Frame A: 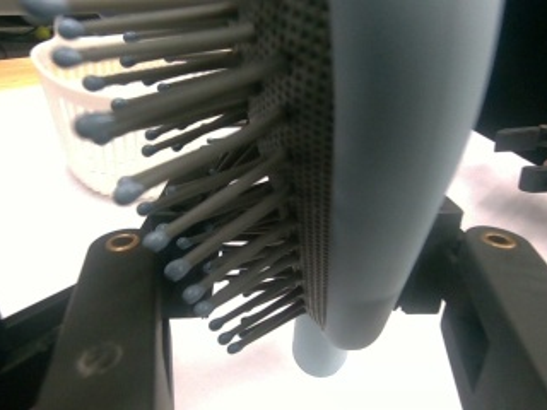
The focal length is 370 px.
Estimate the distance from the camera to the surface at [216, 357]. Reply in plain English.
In camera coordinates, the surface at [216, 357] has a depth of 22cm.
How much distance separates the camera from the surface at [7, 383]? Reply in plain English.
The photo places the surface at [7, 383] at a depth of 6cm.
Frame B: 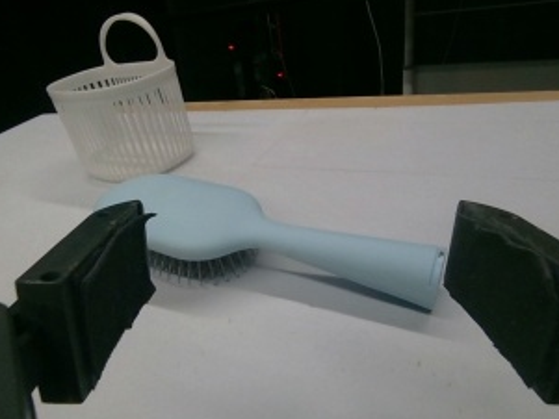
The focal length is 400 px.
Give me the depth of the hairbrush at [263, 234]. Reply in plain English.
The distance between the lens and the hairbrush at [263, 234] is 23cm.
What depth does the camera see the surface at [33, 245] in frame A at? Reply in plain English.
Relative to the camera, the surface at [33, 245] in frame A sits at a depth of 24cm.
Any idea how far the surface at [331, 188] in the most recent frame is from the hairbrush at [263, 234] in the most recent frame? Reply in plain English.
Going straight from the surface at [331, 188] in the most recent frame to the hairbrush at [263, 234] in the most recent frame covers 11cm.
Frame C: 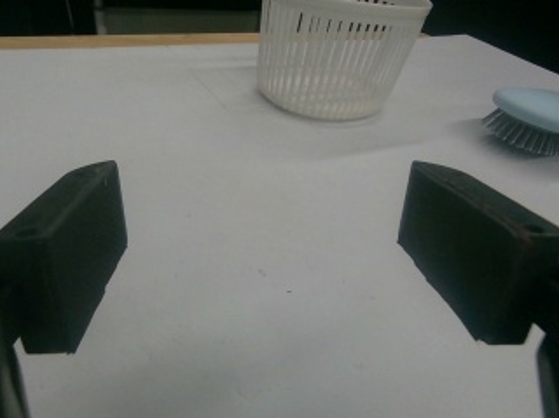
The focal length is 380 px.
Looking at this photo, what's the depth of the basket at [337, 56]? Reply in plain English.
Seen from the camera, the basket at [337, 56] lies at a depth of 29cm.
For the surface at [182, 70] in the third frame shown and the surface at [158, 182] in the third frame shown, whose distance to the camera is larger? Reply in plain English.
Comparing how far the surface at [182, 70] in the third frame shown and the surface at [158, 182] in the third frame shown are from the camera, the farther is the surface at [182, 70] in the third frame shown.
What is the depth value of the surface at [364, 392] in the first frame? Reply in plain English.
The estimated depth of the surface at [364, 392] in the first frame from the camera is 23cm.
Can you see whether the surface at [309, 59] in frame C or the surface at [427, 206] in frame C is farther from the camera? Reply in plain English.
Between the surface at [309, 59] in frame C and the surface at [427, 206] in frame C, the greater distance from the camera belongs to the surface at [309, 59] in frame C.
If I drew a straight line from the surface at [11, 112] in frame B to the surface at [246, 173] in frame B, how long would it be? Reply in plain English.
A string stretched from the surface at [11, 112] in frame B to the surface at [246, 173] in frame B would measure 84cm.
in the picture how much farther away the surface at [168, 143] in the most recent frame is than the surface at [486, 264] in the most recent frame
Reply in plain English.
The distance from the camera to the surface at [168, 143] in the most recent frame exceeds that to the surface at [486, 264] in the most recent frame by 18cm.
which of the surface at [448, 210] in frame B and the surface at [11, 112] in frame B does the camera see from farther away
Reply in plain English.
Ranking the surface at [448, 210] in frame B and the surface at [11, 112] in frame B by depth, the farther comes out as the surface at [11, 112] in frame B.
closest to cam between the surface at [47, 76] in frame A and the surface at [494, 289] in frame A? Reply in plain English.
In the depth comparison of the surface at [47, 76] in frame A and the surface at [494, 289] in frame A, the closer one is the surface at [494, 289] in frame A.
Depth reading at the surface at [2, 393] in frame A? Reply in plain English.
The surface at [2, 393] in frame A lies at roughly 6cm from the camera.
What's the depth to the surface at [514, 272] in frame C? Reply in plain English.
In camera coordinates, the surface at [514, 272] in frame C has a depth of 7cm.
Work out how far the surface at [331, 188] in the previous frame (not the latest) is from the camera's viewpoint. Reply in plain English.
The surface at [331, 188] in the previous frame (not the latest) is at a depth of 32cm.
